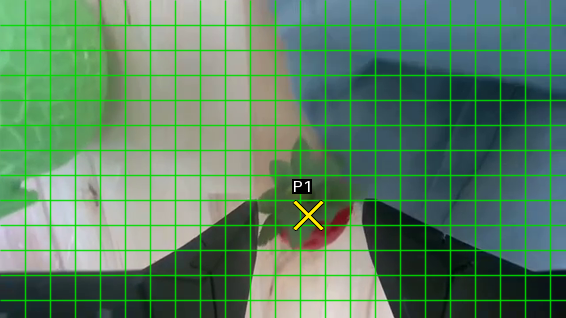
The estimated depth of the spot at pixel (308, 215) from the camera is 11cm.
